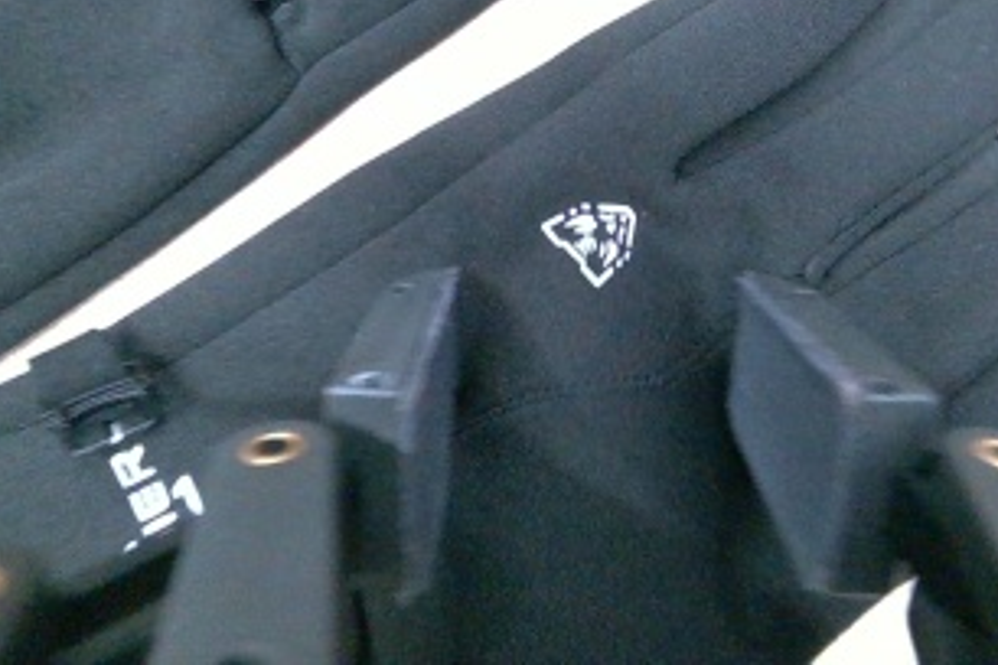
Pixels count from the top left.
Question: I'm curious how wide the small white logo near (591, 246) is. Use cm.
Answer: 1.0 cm

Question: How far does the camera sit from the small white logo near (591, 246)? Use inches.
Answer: 3.7 in

